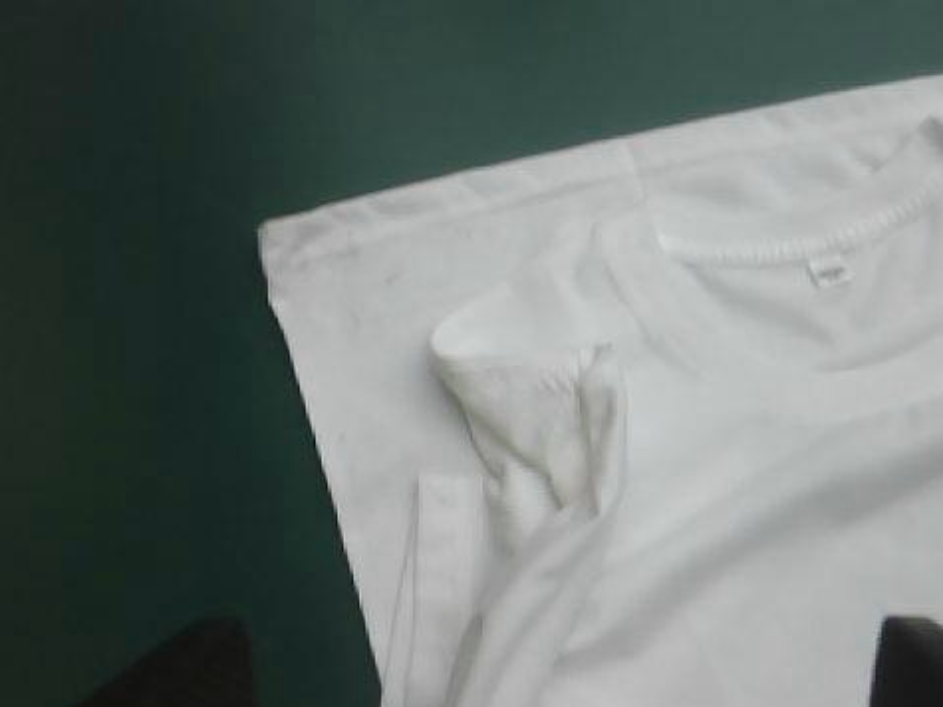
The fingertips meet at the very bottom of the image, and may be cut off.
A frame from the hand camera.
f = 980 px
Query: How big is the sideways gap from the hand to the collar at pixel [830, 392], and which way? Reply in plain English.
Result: For the fingers to line up with the collar at pixel [830, 392], the hand should shift 11.3 cm right.
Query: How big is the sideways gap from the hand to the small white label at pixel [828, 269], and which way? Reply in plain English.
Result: For the fingers to line up with the small white label at pixel [828, 269], the hand should shift 11.7 cm right.
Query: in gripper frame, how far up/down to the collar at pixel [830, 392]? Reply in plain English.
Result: In gripper coordinates, the vertical correction needed to align with the collar at pixel [830, 392] is 5.9 cm down.
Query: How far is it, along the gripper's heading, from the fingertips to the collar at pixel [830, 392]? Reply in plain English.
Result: Only counting the approach direction, the collar at pixel [830, 392] is forward of the fingertip plane by 28.6 cm.
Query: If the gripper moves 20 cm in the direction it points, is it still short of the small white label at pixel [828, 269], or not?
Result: yes
